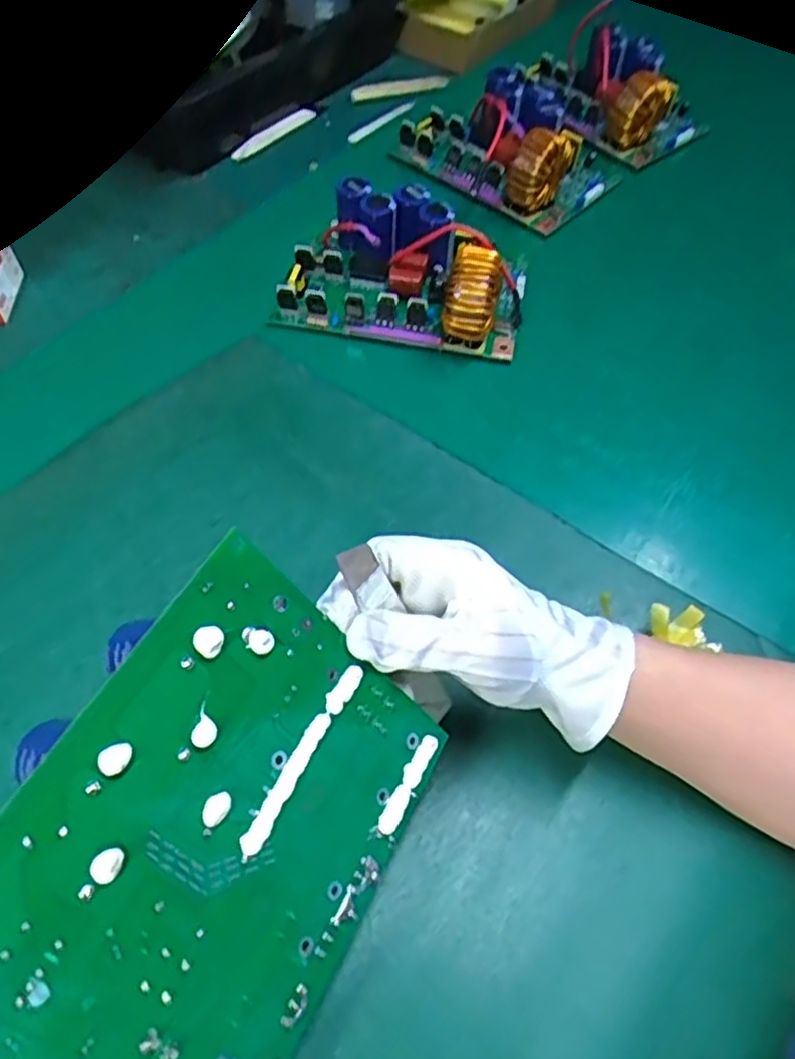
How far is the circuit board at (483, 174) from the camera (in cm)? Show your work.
Opposite edges: (405, 120), (583, 213)
Actual size ≈ 18.9 cm
Apparent size = √((583 − 405)² + (213 − 120)²) = 201 px
Focal length ≈ 710 px
Depth = focal length × actual size ÷ apparent size = 710 × 18.9 ÷ 201 = 66.8 cm
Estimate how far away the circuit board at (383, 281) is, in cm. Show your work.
Opposite edges: (295, 248), (525, 285)
Actual size ≈ 18.5 cm
Apparent size = √((525 − 295)² + (285 − 248)²) = 233 px
Depth = focal length × actual size ÷ apparent size = 710 × 18.5 ÷ 233 = 56.4 cm
